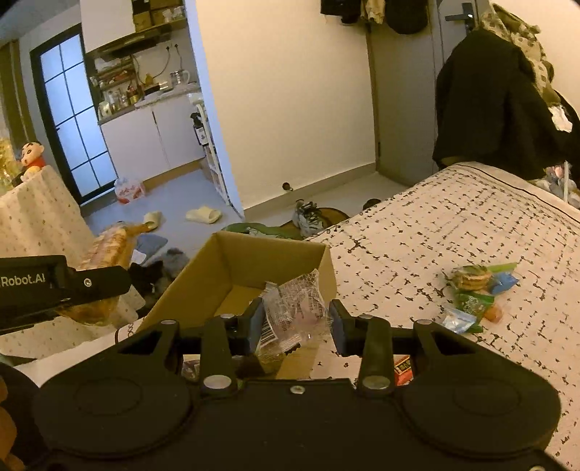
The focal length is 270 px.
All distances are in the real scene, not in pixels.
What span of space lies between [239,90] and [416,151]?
0.970 metres

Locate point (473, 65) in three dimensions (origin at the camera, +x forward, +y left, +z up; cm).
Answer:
(46.5, -44.1, 43.4)

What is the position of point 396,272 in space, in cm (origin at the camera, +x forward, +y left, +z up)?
(36.2, -13.9, -4.8)

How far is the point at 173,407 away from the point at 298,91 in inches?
55.23

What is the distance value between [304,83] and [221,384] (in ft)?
4.636

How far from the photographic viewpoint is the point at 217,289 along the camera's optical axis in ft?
1.143

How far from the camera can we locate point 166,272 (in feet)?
3.745

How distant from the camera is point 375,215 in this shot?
1.528ft

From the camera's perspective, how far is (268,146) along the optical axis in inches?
51.02

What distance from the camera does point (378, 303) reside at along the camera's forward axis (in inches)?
12.85

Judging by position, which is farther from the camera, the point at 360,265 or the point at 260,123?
the point at 260,123

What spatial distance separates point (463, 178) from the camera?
0.514m

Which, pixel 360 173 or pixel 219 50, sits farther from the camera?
pixel 360 173

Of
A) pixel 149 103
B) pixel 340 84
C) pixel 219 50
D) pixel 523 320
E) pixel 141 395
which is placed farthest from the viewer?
pixel 149 103

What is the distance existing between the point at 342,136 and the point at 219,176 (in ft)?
2.448

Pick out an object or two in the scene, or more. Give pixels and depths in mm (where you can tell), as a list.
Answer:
- crinkled clear plastic packet (294, 308)
- red-wrapped bar (402, 367): 232 mm

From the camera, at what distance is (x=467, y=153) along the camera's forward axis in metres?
0.582

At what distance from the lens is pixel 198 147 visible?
2.210m
